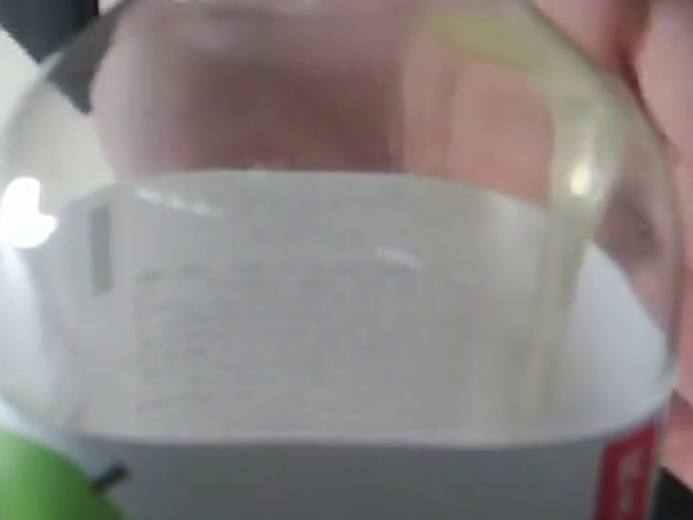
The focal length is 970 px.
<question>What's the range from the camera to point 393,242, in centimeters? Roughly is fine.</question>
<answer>About 7 centimeters from the camera.</answer>
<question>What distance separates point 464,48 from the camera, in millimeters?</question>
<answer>About 77 millimeters.</answer>
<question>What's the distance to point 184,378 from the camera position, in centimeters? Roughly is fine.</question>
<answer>Roughly 7 centimeters from the viewpoint.</answer>
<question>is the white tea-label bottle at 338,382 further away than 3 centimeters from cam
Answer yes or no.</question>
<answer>yes</answer>
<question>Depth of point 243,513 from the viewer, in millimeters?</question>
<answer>Maybe 72 millimeters.</answer>
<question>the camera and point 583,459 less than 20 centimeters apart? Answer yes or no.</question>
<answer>yes</answer>
